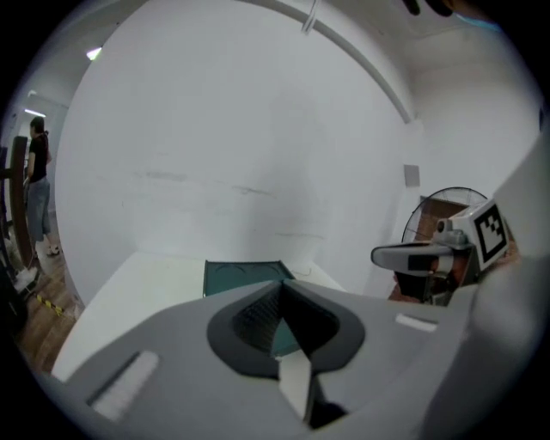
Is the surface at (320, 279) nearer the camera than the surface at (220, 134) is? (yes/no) No.
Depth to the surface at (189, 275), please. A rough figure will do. 0.35 m.
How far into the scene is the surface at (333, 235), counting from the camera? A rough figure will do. 0.66 m.
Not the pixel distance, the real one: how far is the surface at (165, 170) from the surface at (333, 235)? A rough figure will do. 0.78 m.
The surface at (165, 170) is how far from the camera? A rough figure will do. 0.33 m.
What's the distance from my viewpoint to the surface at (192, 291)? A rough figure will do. 0.30 m.
